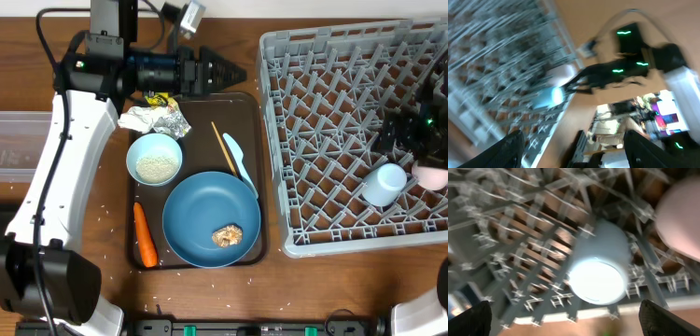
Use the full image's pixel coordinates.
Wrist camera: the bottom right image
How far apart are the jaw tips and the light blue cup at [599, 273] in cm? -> 6.2
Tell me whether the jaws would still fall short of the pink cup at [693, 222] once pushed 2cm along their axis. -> yes
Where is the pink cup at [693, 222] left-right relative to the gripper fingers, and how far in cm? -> 9.3 to the right
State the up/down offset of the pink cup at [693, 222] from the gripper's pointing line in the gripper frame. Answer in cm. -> 4.5 up
